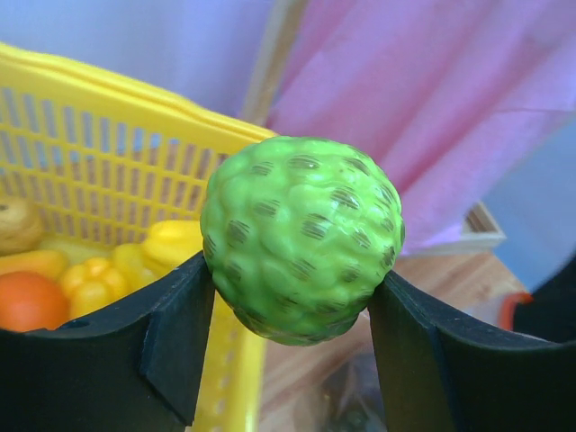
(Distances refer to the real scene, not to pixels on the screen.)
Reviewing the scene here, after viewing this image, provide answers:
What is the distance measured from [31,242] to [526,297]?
0.501 meters

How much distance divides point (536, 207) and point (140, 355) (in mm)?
807

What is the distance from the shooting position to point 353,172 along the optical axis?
0.373 feet

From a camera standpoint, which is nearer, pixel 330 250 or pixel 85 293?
pixel 330 250

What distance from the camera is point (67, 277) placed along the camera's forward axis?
34.1 centimetres

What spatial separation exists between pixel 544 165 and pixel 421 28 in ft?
1.531

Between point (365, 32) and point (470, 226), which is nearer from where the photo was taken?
point (365, 32)

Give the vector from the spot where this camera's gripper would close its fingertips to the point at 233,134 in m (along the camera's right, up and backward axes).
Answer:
(-0.054, 0.096, -0.171)

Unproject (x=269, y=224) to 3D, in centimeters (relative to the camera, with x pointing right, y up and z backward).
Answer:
(-0.7, -0.2, -10.5)

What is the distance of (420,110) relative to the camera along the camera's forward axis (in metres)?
0.360

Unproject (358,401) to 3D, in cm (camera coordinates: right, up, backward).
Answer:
(7.0, -19.6, -37.5)

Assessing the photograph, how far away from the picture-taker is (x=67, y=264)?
396 mm

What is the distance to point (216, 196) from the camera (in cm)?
12.0

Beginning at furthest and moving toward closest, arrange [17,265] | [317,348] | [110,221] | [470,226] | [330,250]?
[470,226], [317,348], [110,221], [17,265], [330,250]

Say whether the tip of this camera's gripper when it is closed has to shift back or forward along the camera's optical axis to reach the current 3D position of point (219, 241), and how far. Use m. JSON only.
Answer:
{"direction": "back", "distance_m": 0.034}

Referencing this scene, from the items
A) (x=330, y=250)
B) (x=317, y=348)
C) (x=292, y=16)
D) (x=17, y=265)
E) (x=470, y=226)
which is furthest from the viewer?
(x=470, y=226)

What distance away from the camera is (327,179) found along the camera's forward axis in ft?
0.357

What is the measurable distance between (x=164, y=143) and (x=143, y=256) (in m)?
0.124

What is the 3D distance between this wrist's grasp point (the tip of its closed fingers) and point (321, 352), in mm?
368

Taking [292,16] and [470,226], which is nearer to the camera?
[292,16]

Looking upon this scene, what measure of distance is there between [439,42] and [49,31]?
1.397 ft

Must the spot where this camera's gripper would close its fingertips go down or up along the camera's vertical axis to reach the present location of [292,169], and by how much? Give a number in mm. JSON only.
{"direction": "up", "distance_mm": 34}

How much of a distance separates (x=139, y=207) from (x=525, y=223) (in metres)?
0.729

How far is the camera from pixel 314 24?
52.4 centimetres

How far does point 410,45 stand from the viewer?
376 millimetres

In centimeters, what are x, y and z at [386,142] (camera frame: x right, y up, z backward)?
(11.7, 9.6, -44.2)

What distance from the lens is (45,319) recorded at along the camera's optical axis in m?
0.303
